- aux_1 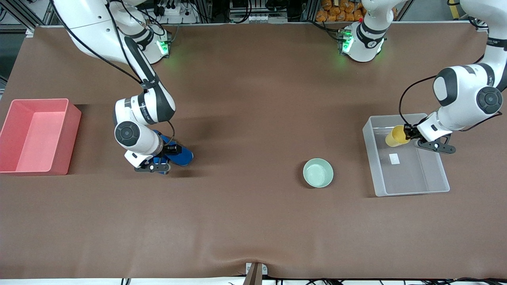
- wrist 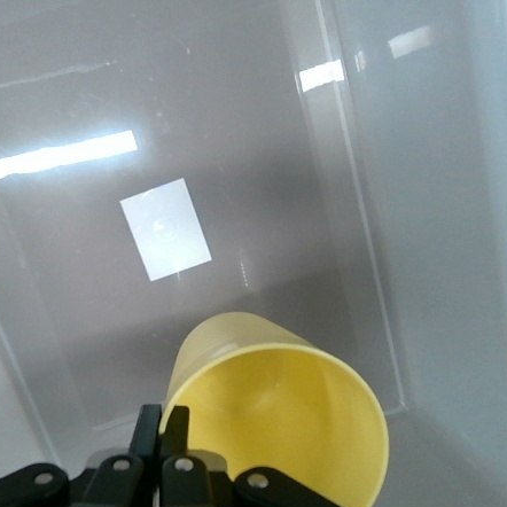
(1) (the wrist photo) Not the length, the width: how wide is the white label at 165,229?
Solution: 3.5 centimetres
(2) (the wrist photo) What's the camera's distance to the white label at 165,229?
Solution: 23.4 centimetres
